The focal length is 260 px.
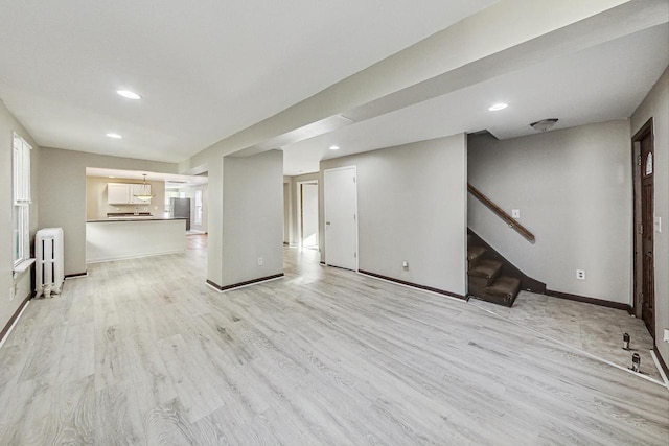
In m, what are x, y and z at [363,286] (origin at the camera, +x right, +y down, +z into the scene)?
(0.46, 1.01, 4.18)

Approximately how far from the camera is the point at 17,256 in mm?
3324

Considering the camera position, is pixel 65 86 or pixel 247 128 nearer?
pixel 65 86

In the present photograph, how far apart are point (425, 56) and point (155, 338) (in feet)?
10.6

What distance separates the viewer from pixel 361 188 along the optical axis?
487cm

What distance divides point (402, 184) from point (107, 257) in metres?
6.66

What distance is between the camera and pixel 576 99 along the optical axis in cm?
247

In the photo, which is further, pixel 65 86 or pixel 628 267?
pixel 628 267

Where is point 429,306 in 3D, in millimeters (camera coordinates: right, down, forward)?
(1202, 1062, 3352)

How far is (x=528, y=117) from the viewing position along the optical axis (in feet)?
9.58

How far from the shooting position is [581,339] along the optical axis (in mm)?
2484

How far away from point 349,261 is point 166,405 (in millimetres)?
3761

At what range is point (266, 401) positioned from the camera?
1725 mm

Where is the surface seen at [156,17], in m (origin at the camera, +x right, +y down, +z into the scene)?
(-0.95, -1.09, 1.40)

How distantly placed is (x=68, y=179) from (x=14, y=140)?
1.97 m

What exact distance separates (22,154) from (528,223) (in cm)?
693

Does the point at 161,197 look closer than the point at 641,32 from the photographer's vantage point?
No

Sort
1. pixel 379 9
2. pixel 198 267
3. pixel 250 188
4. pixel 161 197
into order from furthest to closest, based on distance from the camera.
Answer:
pixel 161 197, pixel 198 267, pixel 250 188, pixel 379 9

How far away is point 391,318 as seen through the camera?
302 centimetres

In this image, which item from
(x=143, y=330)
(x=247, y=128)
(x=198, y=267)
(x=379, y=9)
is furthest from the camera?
(x=198, y=267)

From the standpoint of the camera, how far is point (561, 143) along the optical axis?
3.52 meters

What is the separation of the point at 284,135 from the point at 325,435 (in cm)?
248

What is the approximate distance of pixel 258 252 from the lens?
433cm
